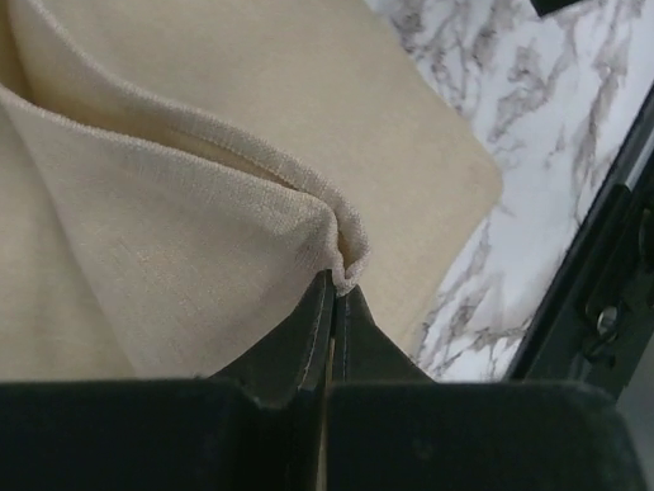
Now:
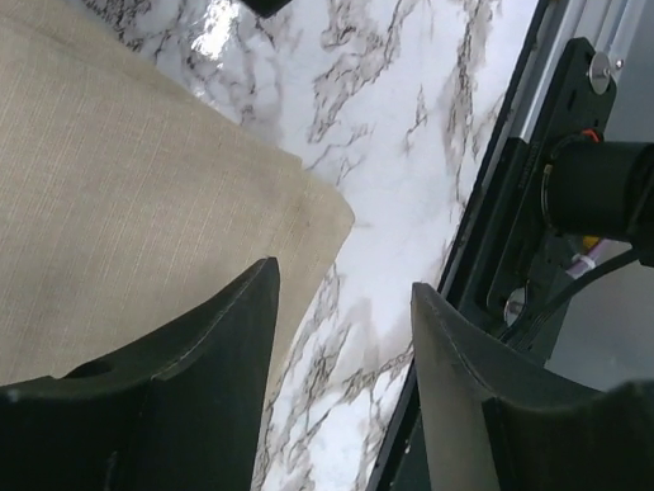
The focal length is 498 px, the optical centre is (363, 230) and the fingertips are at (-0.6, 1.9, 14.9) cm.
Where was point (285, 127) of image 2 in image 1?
[476, 126]
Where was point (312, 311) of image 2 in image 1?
[466, 263]
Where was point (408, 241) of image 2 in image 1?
[537, 237]
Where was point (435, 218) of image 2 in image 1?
[557, 226]
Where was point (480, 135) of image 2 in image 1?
[598, 172]
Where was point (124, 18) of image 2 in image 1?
[408, 33]
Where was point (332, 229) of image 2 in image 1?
[490, 188]
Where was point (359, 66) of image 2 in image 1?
[526, 98]
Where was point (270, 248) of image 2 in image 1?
[449, 188]
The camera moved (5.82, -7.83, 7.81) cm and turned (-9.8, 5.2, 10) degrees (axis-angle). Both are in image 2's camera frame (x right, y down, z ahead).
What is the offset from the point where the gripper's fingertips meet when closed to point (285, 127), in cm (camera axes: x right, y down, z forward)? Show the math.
In image 1: (476, 126)
Lens distortion: small
Corrected for the turn = (476, 126) rotated by (9.8, -5.2, -10) degrees = (406, 20)
Shift in x = 406 − 285 = 121 px
Pixels from centre = 406 − 363 = 43 px
Depth = (focal length × move right − pixels from centre × move ahead) / shift = (498 × 5.82 − 43 × 7.81) / 121 = (2898.36 − 335.83) / 121 = 2562.53 / 121 = 21.2 cm
Right of the camera = (x − centre x) × depth / focal length = (285 − 363) × 21.2 / 498 = -3.3 cm
Down from the camera = (y − centre y) × depth / focal length = (127 − 230) × 21.2 / 498 = -4.4 cm
Offset = (right, down, depth) − fingertips = (-3.3, -4.4, 21.2) − (-0.6, 1.9, 14.9) = (-2.7, -6.3, 6.3) cm
Between the fingers? no
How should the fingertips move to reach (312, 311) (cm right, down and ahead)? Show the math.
In image 1: (466, 263)
Lens distortion: small
Corrected for the turn = (466, 263) rotated by (9.8, -5.2, -10) degrees = (417, 164)
Shift in y = 164 − 311 = -147 px
Pixels from centre = 164 − 230 = -66 px
Depth = (focal length × move down − pixels from centre × move ahead) / shift = (498 × (-7.83) − (-66) × 7.81) / (-147) = (-3899.34 − (-515.46)) / (-147) = -3383.88 / (-147) = 23.0 cm
Right of the camera = (x − centre x) × depth / focal length = (312 − 363) × 23.0 / 498 = -2.4 cm
Down from the camera = (y − centre y) × depth / focal length = (311 − 230) × 23.0 / 498 = 3.7 cm
Offset = (right, down, depth) − fingertips = (-2.4, 3.7, 23.0) − (-0.6, 1.9, 14.9) = (-1.8, 1.8, 8.1) cm
Between the fingers? no
